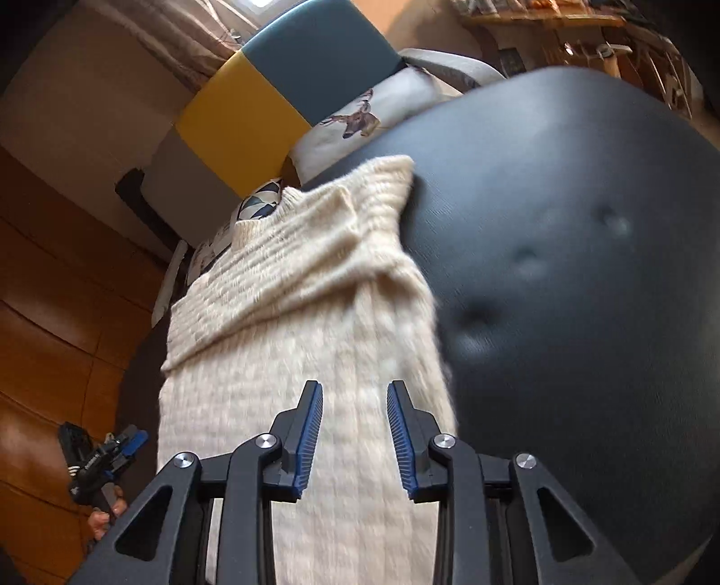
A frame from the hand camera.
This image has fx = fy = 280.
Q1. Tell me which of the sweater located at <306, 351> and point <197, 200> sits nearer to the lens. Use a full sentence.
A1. Looking at the sweater located at <306, 351> and point <197, 200>, what sits nearer the lens is the sweater located at <306, 351>.

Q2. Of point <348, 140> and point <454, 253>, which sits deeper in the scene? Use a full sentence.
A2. Of point <348, 140> and point <454, 253>, the more distant from the viewpoint is point <348, 140>.

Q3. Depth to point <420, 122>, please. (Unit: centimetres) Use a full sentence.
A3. From the viewpoint of this photo, point <420, 122> is 30.8 centimetres away.

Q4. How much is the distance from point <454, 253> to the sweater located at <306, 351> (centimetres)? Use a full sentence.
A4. Point <454, 253> and the sweater located at <306, 351> sit about 14.0 centimetres from each other.

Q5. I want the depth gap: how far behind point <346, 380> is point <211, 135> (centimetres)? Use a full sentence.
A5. Point <211, 135> sits deeper in the scene than point <346, 380>, by 54.2 centimetres.

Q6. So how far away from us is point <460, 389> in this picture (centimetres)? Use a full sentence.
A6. The camera depth at point <460, 389> is 15.4 centimetres.

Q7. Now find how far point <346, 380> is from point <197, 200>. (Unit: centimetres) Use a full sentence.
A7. Taking depth into account, point <197, 200> and point <346, 380> are 108.2 centimetres apart.

